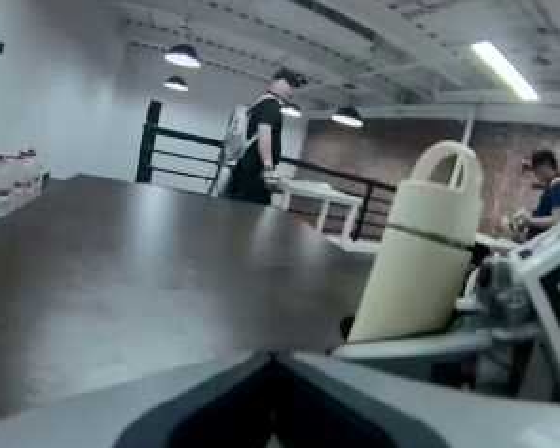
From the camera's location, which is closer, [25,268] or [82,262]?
[25,268]

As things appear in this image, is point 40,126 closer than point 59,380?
No

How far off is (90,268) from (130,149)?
5318mm

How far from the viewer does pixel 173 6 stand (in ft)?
10.415

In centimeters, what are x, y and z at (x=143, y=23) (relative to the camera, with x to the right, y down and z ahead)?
(-235.9, -348.9, 399.8)

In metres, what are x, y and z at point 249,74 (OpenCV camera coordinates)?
(-0.567, -2.862, 5.039)

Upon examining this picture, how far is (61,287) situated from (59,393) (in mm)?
157

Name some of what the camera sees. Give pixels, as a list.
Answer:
- cup (416, 243)

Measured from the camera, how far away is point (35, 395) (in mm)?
150

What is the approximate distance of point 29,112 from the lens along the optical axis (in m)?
2.028

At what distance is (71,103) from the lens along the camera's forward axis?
9.611 ft

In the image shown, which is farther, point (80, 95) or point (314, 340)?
point (80, 95)

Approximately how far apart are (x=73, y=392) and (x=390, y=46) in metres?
4.371

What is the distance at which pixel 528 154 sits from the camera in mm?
2951

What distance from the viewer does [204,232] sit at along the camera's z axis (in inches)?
24.67

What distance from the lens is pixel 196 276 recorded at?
41.7 centimetres

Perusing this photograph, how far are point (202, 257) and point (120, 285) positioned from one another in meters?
0.177

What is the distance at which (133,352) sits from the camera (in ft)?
0.771
